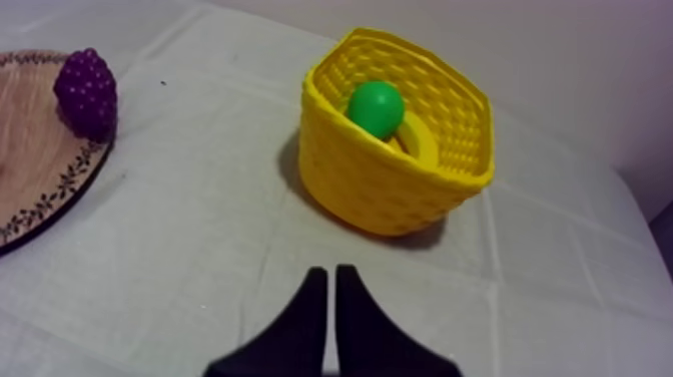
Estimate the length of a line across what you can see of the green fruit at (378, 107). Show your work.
Physical size ≈ 6.3 cm
Endpoints: (353, 90), (401, 122)
Size in the image = √((401 - 353)² + (122 - 90)²) = 58 px
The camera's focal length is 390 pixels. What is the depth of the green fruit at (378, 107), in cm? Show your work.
Depth = focal length × physical size / size in the image = 390 × 6.3 / 58 = 42.4 cm
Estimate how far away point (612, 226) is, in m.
0.544
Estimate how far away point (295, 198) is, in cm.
35.2
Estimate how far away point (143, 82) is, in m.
0.383
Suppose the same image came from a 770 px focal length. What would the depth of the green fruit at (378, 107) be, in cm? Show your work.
Depth = focal length × physical size / size in the image = 770 × 6.3 / 58 = 83.6 cm
